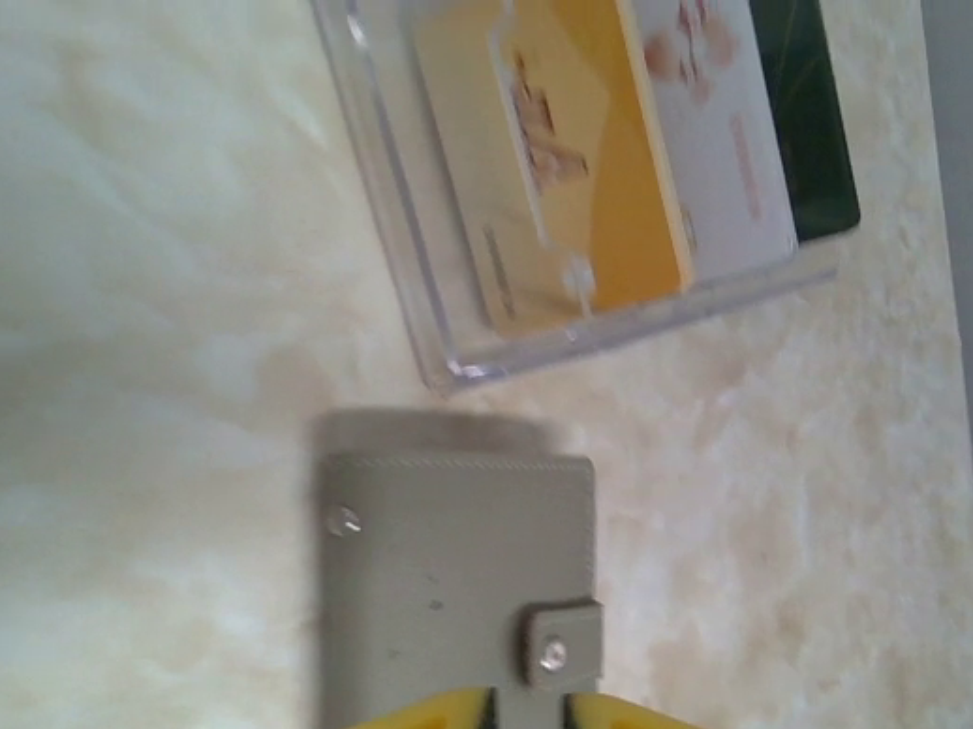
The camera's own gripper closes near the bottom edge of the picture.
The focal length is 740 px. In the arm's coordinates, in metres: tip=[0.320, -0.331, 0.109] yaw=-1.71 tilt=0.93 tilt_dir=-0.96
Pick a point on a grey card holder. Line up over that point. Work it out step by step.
Grey card holder: pixel (459, 555)
Where the gripper would land: (231, 652)
Error right in the image ≈ 0.049 m
Error up in the image ≈ 0.021 m
Image right, in the arm's axes = (cos(yaw), sin(yaw)) = (cos(-1.71), sin(-1.71)) = (-0.139, -0.990)
Image up, in the arm's axes = (-sin(yaw), cos(yaw)) = (0.990, -0.139)
Move = error right × image right + error up × image up = 0.049 × (-0.139, -0.990) + 0.021 × (0.990, -0.139) = (0.014, -0.051) m
New position = tip + move = (0.320, -0.331) + (0.014, -0.051) = (0.334, -0.382) m
Distance to move = √(0.014² + (-0.051)²) = 0.053 m
Already lined up (within 0.02 m)? 0.053 ≥ 0.02, so no
